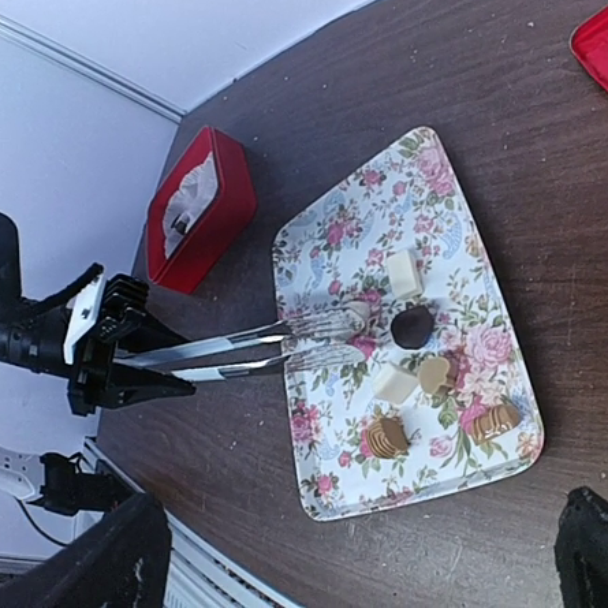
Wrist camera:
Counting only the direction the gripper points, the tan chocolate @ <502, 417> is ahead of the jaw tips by 15 cm.
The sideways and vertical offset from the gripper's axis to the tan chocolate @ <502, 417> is 9 cm right and 10 cm down.
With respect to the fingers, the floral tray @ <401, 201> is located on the right.
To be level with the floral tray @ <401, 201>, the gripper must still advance 33 cm.
